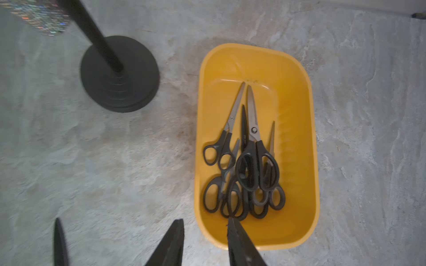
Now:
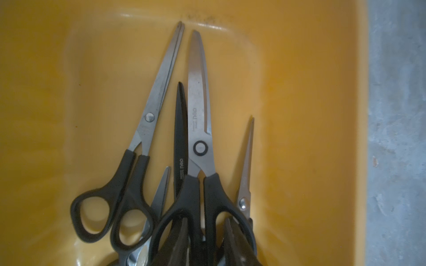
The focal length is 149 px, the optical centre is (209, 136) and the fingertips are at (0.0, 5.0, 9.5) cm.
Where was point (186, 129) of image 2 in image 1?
[247, 122]
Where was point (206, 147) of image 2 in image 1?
[256, 130]
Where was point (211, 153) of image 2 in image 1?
[258, 132]
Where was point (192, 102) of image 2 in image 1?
[249, 112]
